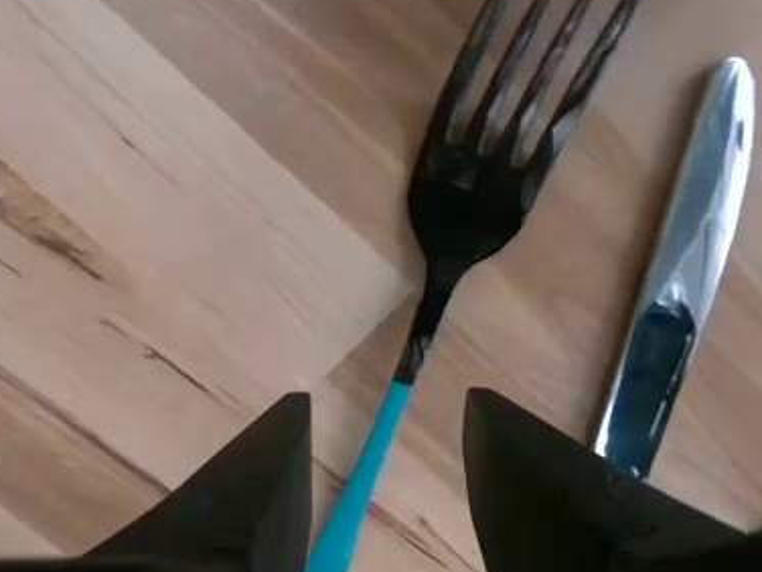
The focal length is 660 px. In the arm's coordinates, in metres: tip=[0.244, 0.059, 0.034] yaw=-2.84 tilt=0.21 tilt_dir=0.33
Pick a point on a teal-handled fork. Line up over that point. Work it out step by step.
Teal-handled fork: pixel (485, 179)
Spot straight below the gripper: (404, 317)
Offset right in the image ≈ 0.015 m
Offset up in the image ≈ 0.032 m
Image right, in the arm's axes = (cos(yaw), sin(yaw)) = (cos(-2.84), sin(-2.84)) = (-0.955, -0.297)
Image up, in the arm's axes = (-sin(yaw), cos(yaw)) = (0.297, -0.955)
Move = offset right × image right + offset up × image up = 0.015 × (-0.955, -0.297) + 0.032 × (0.297, -0.955) = (-0.005, -0.035) m
Target = tip + move = (0.244, 0.059) + (-0.005, -0.035) = (0.239, 0.024) m
Length of the move = √((-0.005)² + (-0.035)²) = 0.035 m
Lined up before the move (within 0.02 m)? 0.035 ≥ 0.02, so no
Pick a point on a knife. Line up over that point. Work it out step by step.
Knife: pixel (669, 284)
Spot straight below the gripper: (404, 317)
Offset right in the image ≈ 0.056 m
Offset up in the image ≈ 0.011 m
Image right, in the arm's axes = (cos(yaw), sin(yaw)) = (cos(-2.84), sin(-2.84)) = (-0.955, -0.297)
Image up, in the arm's axes = (-sin(yaw), cos(yaw)) = (0.297, -0.955)
Move = offset right × image right + offset up × image up = 0.056 × (-0.955, -0.297) + 0.011 × (0.297, -0.955) = (-0.050, -0.027) m
Target = tip + move = (0.244, 0.059) + (-0.050, -0.027) = (0.194, 0.032) m
Length of the move = √((-0.050)² + (-0.027)²) = 0.057 m
Lined up before the move (within 0.02 m)? 0.057 ≥ 0.02, so no
